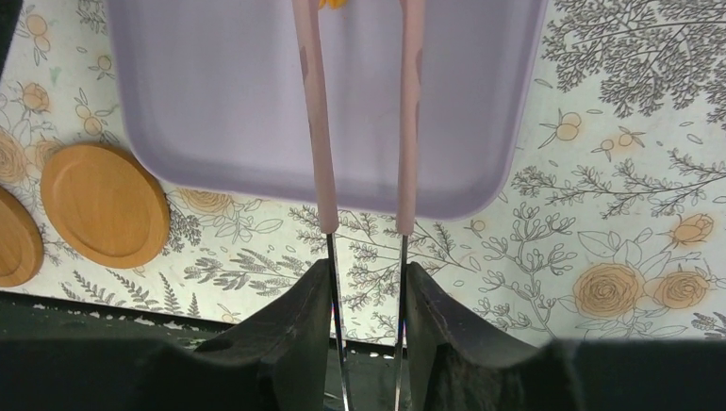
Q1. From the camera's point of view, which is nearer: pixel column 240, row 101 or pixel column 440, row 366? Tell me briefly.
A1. Pixel column 440, row 366.

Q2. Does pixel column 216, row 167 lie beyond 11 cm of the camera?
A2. Yes.

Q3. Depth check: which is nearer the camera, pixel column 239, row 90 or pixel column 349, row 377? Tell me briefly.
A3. That would be pixel column 239, row 90.

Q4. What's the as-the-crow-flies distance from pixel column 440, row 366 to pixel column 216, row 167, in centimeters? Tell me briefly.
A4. It comes to 22.1 cm.

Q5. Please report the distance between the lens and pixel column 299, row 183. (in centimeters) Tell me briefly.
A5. Estimated at 24.8 cm.

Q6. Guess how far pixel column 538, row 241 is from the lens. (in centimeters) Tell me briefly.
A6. 23.9 cm, roughly.

